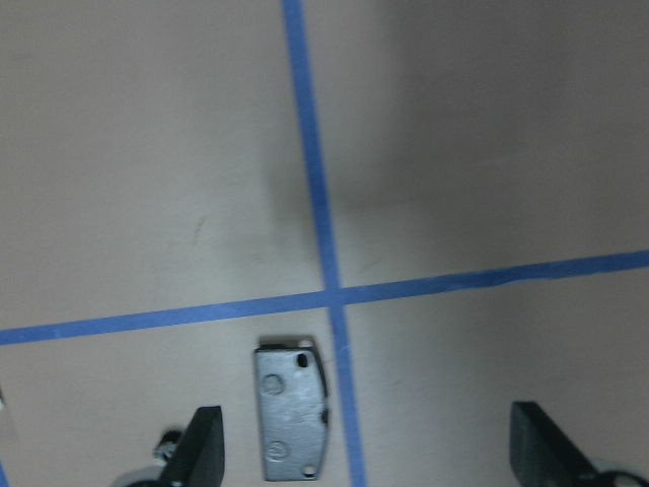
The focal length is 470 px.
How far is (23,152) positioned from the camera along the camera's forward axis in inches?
10.28

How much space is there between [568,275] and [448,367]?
0.086 m

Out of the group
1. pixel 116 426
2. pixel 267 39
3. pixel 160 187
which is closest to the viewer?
pixel 267 39

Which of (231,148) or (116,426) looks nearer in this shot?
(231,148)

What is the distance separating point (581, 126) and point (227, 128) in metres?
0.185

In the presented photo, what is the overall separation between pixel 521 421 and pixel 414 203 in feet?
0.466

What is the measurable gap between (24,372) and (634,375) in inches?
14.62

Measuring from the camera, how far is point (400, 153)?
0.822 feet

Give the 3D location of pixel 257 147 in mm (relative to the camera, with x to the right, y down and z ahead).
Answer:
(-38, -53, 254)

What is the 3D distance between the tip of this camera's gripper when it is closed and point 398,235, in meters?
0.122

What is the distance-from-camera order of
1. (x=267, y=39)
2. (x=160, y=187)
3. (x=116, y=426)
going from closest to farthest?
1. (x=267, y=39)
2. (x=160, y=187)
3. (x=116, y=426)

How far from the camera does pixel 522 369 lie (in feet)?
0.910

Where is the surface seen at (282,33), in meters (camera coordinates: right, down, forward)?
(-0.023, -0.107, 0.239)

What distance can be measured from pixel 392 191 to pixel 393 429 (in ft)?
0.487

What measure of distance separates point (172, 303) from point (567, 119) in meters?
0.240

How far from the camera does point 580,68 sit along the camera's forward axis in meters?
0.235

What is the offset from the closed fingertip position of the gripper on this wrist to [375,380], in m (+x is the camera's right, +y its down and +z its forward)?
(0.017, 0.025, 0.124)

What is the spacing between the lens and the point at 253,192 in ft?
0.853

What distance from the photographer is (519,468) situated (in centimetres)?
13.9

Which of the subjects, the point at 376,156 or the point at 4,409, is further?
the point at 4,409

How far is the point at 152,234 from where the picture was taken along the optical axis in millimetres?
269

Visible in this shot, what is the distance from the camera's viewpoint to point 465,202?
25.5 centimetres

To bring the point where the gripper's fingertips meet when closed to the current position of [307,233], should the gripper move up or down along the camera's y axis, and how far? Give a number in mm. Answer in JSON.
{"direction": "up", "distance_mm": 64}

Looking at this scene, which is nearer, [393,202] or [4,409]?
[393,202]

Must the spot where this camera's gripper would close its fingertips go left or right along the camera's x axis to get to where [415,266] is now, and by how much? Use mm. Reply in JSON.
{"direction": "right", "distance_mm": 37}

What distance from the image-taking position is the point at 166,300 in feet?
0.914

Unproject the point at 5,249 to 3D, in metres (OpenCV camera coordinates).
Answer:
(-0.189, 0.002, 0.276)
